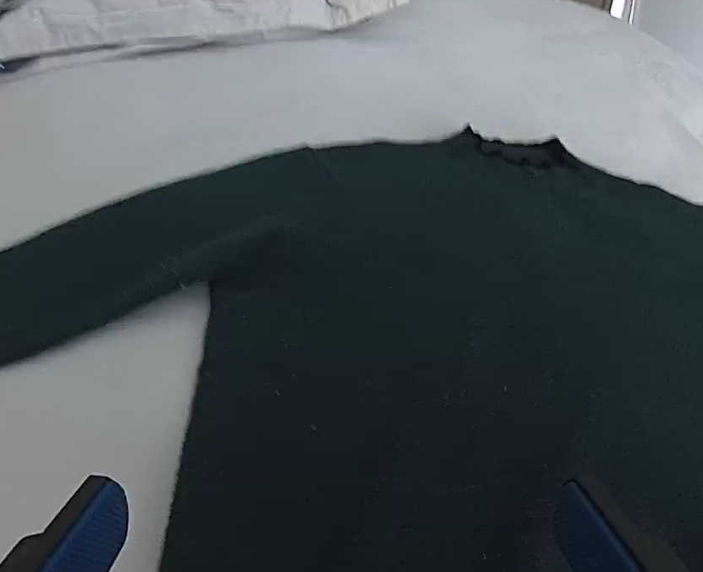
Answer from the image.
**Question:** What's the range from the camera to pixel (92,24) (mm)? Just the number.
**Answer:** 615

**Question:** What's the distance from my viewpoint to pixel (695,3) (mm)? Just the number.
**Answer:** 1615

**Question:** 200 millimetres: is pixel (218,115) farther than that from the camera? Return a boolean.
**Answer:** true

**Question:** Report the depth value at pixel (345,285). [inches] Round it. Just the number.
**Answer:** 12

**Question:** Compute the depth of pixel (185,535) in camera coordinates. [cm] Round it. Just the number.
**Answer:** 19

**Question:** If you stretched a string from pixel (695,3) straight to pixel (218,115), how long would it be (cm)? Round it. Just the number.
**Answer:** 221

